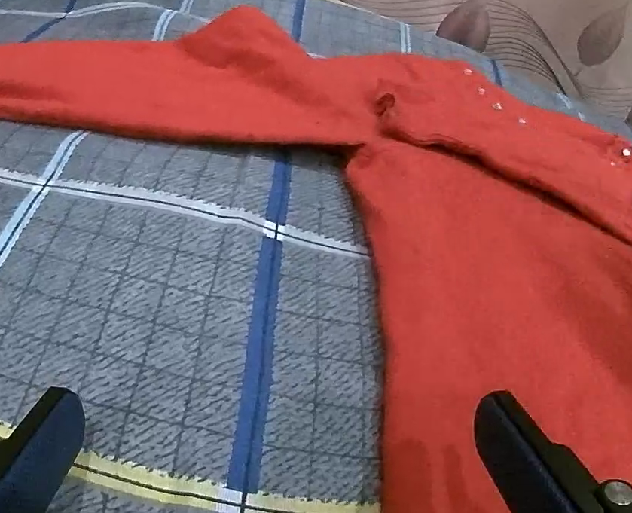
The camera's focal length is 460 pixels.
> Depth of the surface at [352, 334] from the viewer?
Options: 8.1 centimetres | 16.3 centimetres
16.3 centimetres
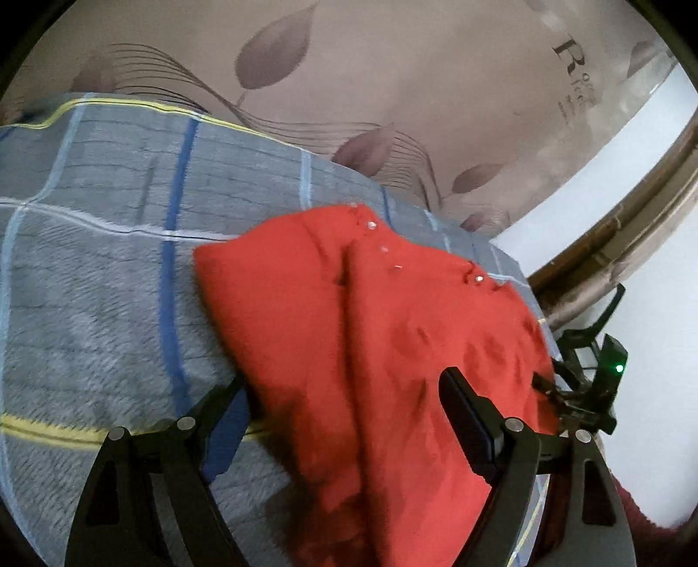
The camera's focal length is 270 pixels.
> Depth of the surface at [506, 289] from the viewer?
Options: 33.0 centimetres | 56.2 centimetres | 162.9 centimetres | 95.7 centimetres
33.0 centimetres
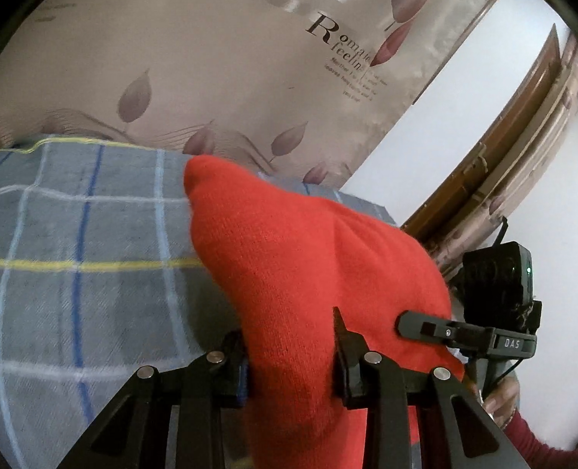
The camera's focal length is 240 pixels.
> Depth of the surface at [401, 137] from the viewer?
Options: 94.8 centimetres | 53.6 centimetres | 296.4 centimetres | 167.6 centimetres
53.6 centimetres
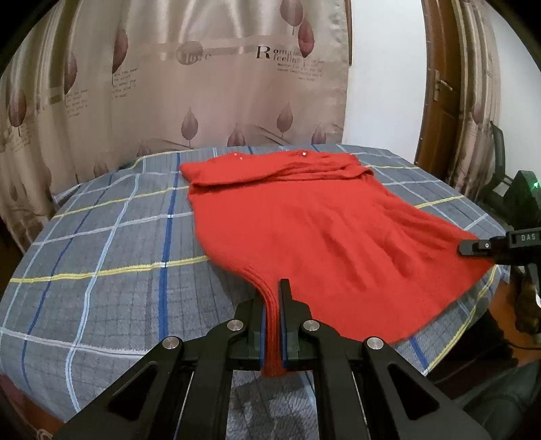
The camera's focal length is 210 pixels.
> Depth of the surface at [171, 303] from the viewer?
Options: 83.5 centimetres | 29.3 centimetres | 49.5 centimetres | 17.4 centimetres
17.4 centimetres
